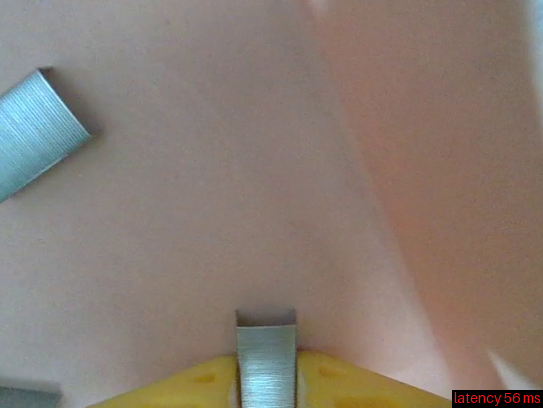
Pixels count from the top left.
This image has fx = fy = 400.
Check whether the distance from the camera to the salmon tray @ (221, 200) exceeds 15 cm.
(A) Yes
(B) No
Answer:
B
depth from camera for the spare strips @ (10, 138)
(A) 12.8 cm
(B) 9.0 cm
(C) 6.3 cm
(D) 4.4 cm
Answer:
C
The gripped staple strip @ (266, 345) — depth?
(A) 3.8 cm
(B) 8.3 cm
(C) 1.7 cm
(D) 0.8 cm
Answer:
B
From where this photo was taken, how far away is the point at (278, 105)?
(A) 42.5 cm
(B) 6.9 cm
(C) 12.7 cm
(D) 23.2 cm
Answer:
B
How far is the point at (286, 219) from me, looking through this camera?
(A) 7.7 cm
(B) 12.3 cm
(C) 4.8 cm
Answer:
A
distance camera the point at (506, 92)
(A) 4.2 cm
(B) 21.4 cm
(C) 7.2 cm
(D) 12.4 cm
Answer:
C
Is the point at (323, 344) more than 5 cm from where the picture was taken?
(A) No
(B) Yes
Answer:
B
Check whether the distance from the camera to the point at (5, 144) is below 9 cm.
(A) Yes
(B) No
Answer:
A
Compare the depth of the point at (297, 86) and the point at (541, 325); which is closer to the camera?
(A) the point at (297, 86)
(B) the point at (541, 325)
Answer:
A
